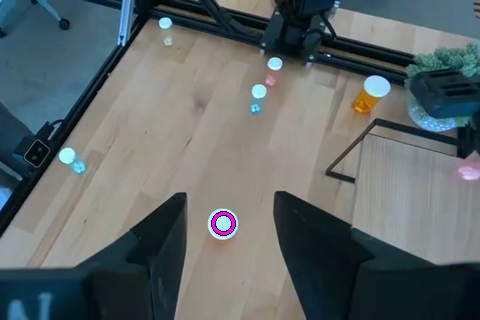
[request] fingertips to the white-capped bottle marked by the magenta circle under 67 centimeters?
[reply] Yes.
